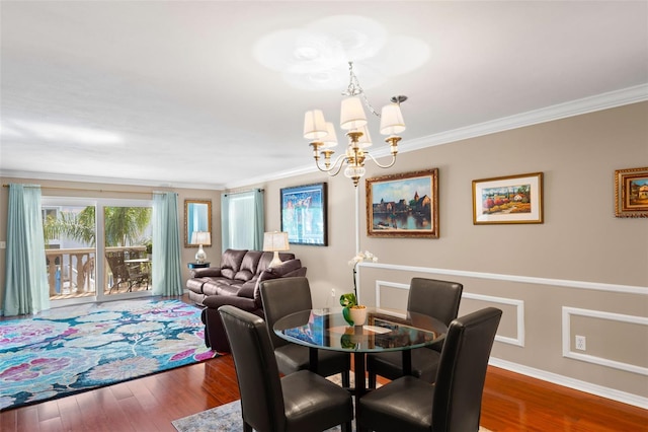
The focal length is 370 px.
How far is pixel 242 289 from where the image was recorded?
4.78 m

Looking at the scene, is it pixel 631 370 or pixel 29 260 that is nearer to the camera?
pixel 631 370

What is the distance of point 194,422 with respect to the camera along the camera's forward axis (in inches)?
105

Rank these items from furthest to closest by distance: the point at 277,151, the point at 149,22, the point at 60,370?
the point at 277,151 → the point at 60,370 → the point at 149,22

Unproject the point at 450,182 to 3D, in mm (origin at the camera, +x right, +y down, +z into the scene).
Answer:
(1371, -369, 4047)

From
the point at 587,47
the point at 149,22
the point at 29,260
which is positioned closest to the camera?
the point at 149,22

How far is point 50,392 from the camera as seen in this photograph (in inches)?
124

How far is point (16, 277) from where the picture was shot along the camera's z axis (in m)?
6.03

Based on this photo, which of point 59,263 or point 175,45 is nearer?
point 175,45

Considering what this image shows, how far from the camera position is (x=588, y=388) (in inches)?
120

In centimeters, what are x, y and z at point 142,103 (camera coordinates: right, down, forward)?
(-145, -89, 296)

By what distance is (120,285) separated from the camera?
729cm

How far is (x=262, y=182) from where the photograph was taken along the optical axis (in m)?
7.21

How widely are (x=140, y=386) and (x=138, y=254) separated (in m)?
4.76

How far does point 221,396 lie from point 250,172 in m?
4.30

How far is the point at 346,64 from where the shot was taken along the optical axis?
226cm

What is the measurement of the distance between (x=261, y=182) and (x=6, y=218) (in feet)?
13.8

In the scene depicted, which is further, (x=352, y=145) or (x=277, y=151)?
(x=277, y=151)

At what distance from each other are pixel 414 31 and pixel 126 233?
709cm

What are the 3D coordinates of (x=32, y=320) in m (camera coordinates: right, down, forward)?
(-4.39, 1.58, 5.61)

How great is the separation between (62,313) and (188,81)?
17.8ft

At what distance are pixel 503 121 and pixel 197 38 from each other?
284 cm

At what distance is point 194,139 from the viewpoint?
4156mm
